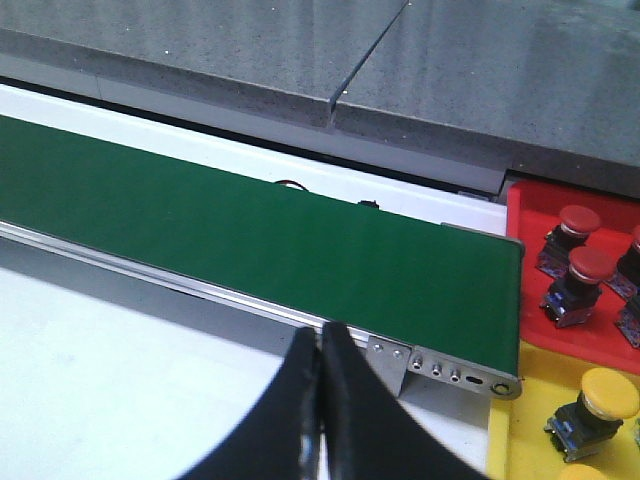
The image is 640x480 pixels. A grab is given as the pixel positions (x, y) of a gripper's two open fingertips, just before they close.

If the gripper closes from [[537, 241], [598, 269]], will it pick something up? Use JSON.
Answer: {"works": false, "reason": "slips"}

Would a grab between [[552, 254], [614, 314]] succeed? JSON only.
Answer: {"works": true}

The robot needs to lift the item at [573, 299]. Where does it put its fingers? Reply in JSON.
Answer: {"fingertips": [[548, 266], [613, 299]]}

